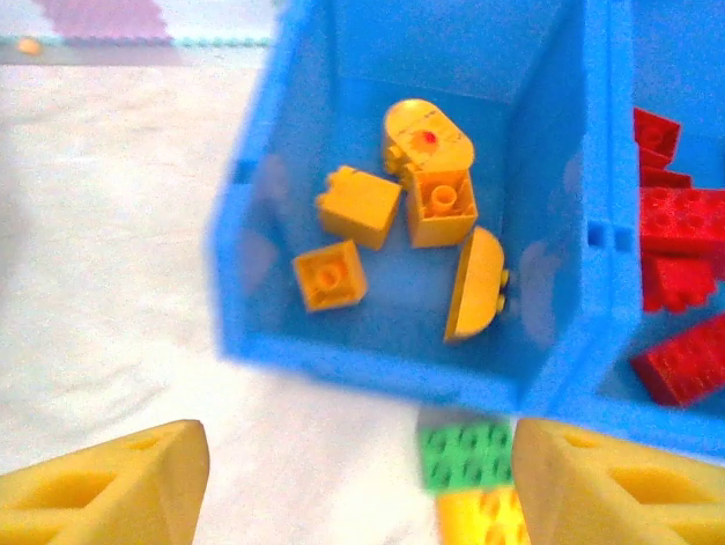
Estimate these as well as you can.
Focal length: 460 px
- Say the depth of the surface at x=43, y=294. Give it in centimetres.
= 27.5
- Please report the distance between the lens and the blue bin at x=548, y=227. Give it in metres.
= 0.215
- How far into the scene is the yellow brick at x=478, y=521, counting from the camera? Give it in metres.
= 0.223
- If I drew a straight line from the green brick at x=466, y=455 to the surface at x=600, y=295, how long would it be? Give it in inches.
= 4.5
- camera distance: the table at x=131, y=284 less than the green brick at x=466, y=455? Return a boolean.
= False
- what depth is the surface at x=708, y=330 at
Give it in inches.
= 10.1
